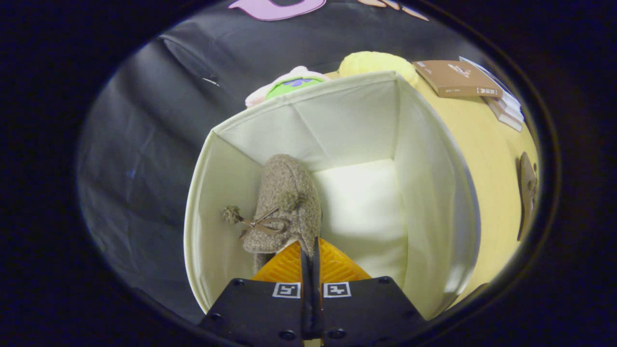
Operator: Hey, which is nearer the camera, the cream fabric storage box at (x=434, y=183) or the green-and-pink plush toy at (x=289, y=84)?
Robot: The cream fabric storage box.
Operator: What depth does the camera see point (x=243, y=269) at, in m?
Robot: 0.137 m.
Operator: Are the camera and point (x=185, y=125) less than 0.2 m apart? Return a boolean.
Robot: False
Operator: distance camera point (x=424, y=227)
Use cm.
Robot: 10.9 cm.
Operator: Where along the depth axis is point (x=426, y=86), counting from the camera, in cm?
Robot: 23.7 cm.
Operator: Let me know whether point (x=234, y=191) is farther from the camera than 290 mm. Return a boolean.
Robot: False
